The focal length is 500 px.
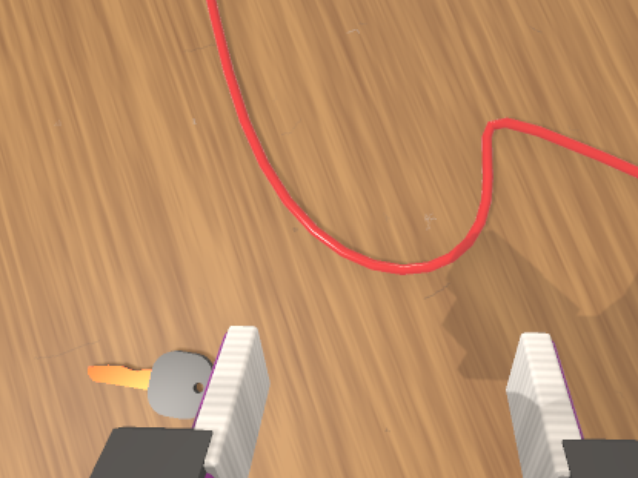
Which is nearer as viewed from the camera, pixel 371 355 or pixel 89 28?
pixel 371 355

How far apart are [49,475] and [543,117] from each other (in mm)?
233

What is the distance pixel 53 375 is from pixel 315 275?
0.109 m

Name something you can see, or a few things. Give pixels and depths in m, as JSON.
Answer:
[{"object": "key", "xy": [163, 381], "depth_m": 0.196}]

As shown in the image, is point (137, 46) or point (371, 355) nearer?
point (371, 355)

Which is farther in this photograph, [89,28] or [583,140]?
[89,28]

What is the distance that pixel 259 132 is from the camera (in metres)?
0.205

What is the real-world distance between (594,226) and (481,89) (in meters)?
0.069

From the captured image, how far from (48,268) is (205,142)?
7.9 centimetres

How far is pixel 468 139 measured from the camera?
18.9cm

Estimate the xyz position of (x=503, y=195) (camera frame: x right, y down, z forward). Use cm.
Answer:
(7.1, -1.7, 18.4)

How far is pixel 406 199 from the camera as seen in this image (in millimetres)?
191

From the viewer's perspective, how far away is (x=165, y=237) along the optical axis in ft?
0.677

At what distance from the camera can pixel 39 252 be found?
21.5cm

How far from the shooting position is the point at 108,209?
0.696ft

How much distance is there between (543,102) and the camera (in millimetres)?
186

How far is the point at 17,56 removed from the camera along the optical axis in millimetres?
228

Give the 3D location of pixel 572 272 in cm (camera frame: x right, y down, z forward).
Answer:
(9.5, 1.3, 17.6)
